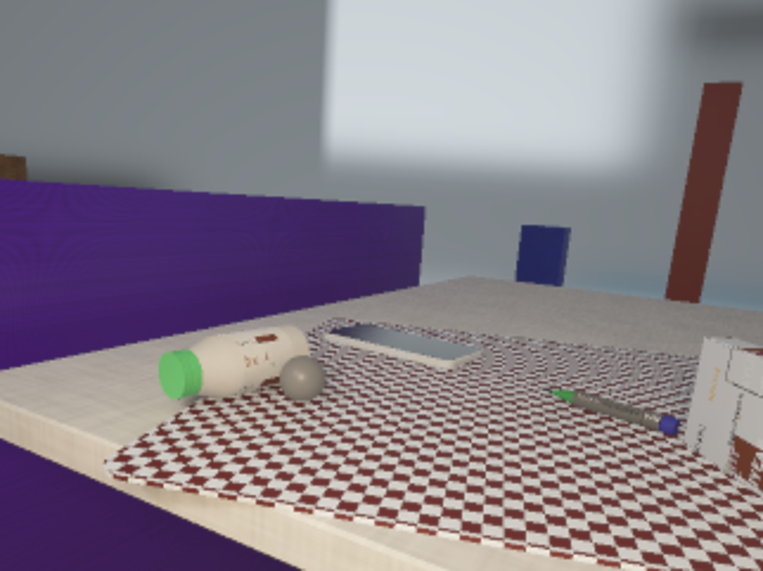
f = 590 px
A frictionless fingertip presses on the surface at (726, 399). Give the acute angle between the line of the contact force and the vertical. 90°.
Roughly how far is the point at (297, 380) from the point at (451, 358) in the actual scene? 0.171 m.
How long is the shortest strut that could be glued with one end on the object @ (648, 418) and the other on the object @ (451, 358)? 0.086 m.
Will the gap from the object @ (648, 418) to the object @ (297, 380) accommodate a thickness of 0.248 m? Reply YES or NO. NO.
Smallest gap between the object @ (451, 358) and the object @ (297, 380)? 0.131 m.
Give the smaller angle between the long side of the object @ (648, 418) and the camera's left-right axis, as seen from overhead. 44°.
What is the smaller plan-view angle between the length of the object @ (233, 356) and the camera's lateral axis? 50°.
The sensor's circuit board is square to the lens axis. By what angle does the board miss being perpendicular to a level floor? 8°.
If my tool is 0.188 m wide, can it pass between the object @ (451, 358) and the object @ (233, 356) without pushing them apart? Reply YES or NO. NO.
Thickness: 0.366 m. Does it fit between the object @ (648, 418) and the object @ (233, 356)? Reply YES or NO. NO.
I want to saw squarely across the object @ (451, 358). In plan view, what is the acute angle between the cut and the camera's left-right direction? 55°.
